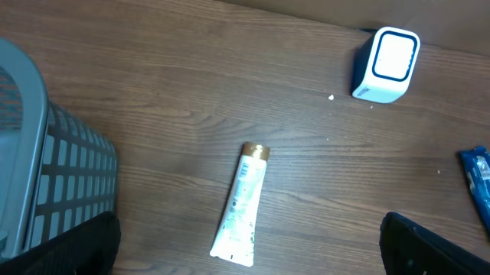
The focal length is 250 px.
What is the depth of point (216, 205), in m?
0.46
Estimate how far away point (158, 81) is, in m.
0.49
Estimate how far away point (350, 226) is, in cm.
47.6
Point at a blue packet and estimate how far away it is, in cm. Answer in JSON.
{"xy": [475, 157], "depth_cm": 49.2}
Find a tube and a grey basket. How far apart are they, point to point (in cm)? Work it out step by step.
Tube: pixel (232, 248), depth ≈ 43.3 cm
Grey basket: pixel (58, 157), depth ≈ 24.1 cm
Gap across the image ≈ 23.6 cm
Depth gap = 43.3 − 24.1 = 19.2 cm
Straight-line distance = √(gap across the image² + depth gap²) = √(23.6² + 19.2²) = 30.4 cm
